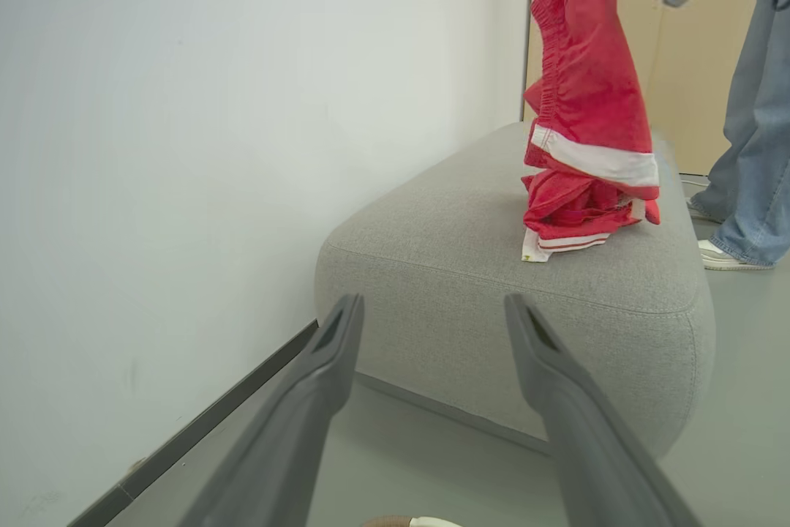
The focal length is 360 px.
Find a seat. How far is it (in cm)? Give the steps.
Location: (442, 226)
Edges: (317, 262), (712, 303)
Apparent size = sqrt((712 - 317)^2 + (303 - 262)^2) = 397 px
Real size ≈ 56.7 cm
Distance from the camera = focal length * real size / apparent size = 360 * 56.7 / 397 = 51.4 cm
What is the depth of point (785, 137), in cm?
86.0
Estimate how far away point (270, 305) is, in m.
0.78
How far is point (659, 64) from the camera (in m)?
1.66
